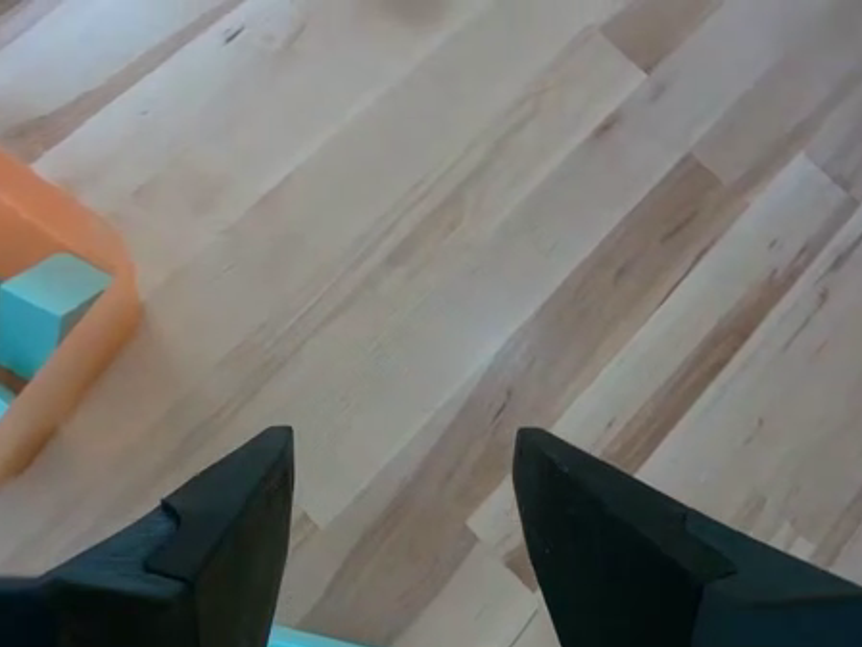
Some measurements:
Operator: Measure the sideways offset of the orange tray located at (29, 406) from the jaws. Give it in inches.
Robot: Left by 5.2 inches.
Operator: how far is the orange tray located at (29, 406) in front of gripper along the direction its pointing
Give it in inches.
Robot: About 4.5 inches.
